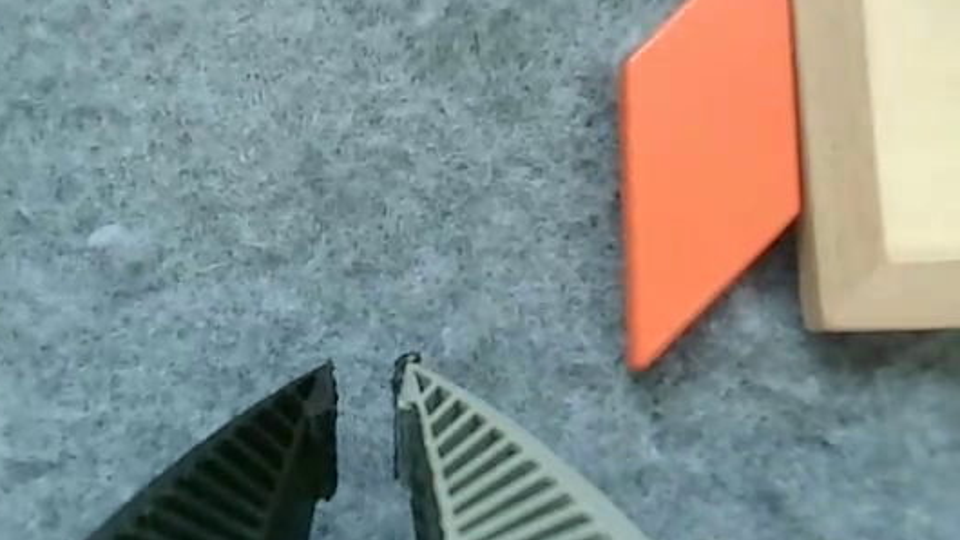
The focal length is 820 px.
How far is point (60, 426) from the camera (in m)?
0.148
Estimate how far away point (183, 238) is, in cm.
14.9
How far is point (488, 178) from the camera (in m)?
0.141
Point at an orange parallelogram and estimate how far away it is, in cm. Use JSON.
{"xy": [709, 87], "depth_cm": 12.7}
